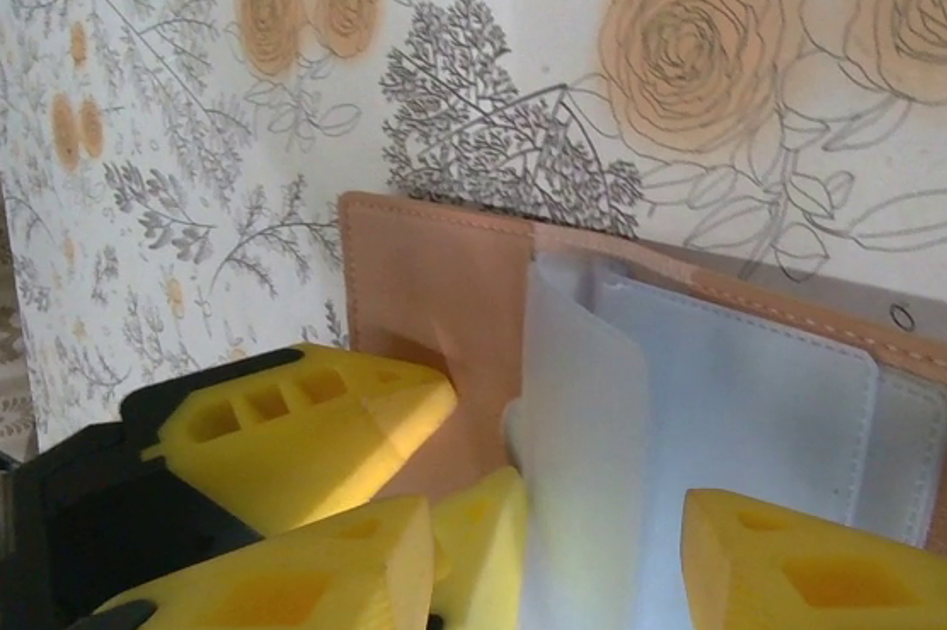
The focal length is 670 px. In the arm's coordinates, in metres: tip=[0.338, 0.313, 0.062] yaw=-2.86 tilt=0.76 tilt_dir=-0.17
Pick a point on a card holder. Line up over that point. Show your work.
Card holder: at (755, 414)
Spot straight below the gripper: (706, 431)
Offset right in the image ~ 0.010 m
Offset up in the image ~ 0.005 m
Image right, in the arm's axes = (cos(yaw), sin(yaw)) = (cos(-2.86), sin(-2.86)) = (-0.961, -0.278)
Image up, in the arm's axes = (-sin(yaw), cos(yaw)) = (0.278, -0.961)
Move = offset right * image right + offset up * image up = 0.010 * (-0.961, -0.278) + 0.005 * (0.278, -0.961) = (-0.008, -0.008) m
Target = tip + move = (0.338, 0.313) + (-0.008, -0.008) = (0.330, 0.305) m
Distance to move = sqrt((-0.008)**2 + (-0.008)**2) = 0.011 m
Lined up before moving (within 0.02 m)? 0.011 < 0.02, so yes
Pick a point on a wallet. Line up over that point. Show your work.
Wallet: at (622, 372)
Spot straight below the gripper: (706, 431)
Offset right in the image ~ -0.011 m
Offset up in the image ~ 0.013 m
Image right, in the arm's axes = (cos(yaw), sin(yaw)) = (cos(-2.86), sin(-2.86)) = (-0.961, -0.278)
Image up, in the arm's axes = (-sin(yaw), cos(yaw)) = (0.278, -0.961)
Move = offset right * image right + offset up * image up = -0.011 * (-0.961, -0.278) + 0.013 * (0.278, -0.961) = (0.014, -0.009) m
Target = tip + move = (0.338, 0.313) + (0.014, -0.009) = (0.352, 0.304) m
Distance to move = sqrt(0.014**2 + (-0.009)**2) = 0.017 m
Lined up before moving (within 0.02 m)? 0.017 < 0.02, so yes
